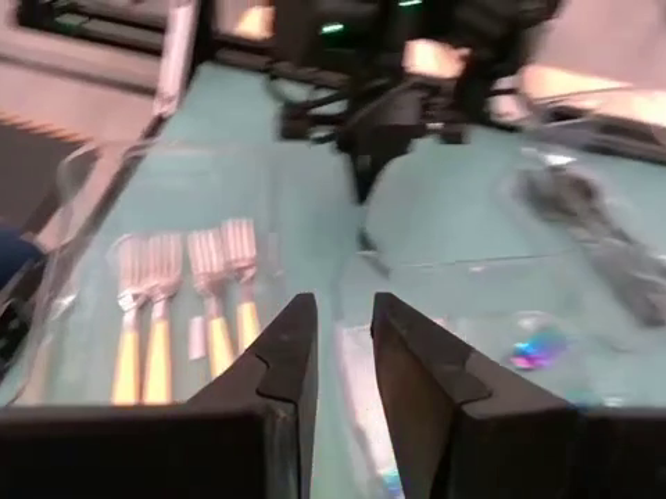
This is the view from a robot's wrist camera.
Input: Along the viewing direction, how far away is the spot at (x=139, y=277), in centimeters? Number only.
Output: 41.2
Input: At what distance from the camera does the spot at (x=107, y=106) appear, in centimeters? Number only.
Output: 168.0
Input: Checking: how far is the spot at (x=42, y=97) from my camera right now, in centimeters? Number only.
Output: 165.9
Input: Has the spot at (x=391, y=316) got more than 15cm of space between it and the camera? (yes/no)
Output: no
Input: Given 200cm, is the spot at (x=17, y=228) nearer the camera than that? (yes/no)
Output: yes
